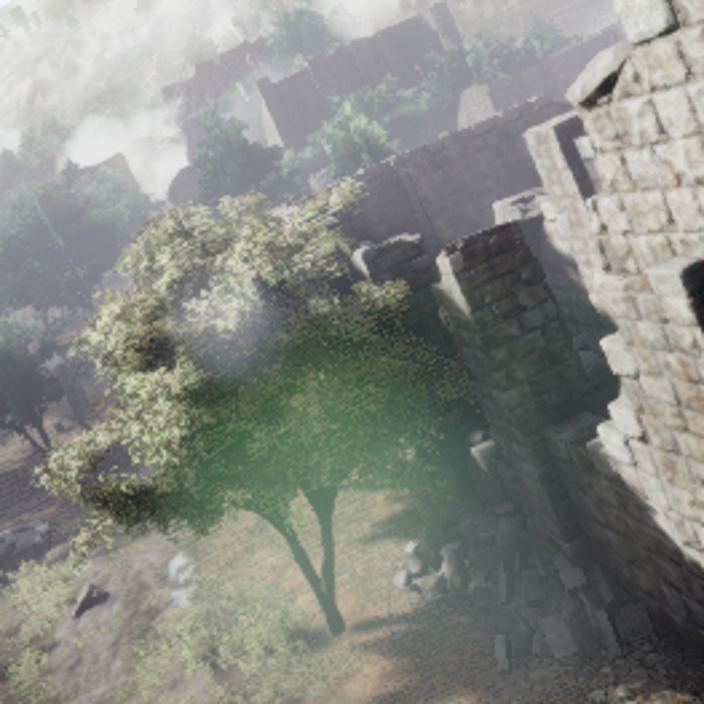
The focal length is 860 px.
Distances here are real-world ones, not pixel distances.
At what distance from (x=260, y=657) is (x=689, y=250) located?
38.9 ft

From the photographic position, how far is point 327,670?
53.6ft

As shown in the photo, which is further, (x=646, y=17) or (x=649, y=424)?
(x=649, y=424)

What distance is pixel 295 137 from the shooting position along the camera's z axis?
252 ft

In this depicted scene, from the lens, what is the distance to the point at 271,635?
18088mm

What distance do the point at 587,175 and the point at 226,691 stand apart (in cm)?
1287

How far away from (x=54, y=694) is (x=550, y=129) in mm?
16153

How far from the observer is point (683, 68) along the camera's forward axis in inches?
313

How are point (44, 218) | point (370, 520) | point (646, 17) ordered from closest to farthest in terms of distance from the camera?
point (646, 17) < point (370, 520) < point (44, 218)

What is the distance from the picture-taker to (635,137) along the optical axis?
9003 millimetres

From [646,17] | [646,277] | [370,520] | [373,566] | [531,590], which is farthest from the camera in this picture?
[370,520]

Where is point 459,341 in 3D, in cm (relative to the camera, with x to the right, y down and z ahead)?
(166, -30, 1540)

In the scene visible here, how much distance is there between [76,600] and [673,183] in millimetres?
19294

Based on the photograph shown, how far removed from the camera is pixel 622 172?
949 cm

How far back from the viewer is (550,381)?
1484 cm

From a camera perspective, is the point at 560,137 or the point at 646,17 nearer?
the point at 646,17

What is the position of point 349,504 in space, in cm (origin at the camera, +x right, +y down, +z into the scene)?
(-31, 365, 2272)

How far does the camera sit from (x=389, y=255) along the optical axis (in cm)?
1865

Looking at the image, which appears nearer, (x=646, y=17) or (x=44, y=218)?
(x=646, y=17)

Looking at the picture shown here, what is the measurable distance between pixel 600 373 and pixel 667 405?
8.86 m

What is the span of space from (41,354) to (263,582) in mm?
19432

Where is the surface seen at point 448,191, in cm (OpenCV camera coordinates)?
(303, -559, 2974)

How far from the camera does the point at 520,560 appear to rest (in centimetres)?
1638
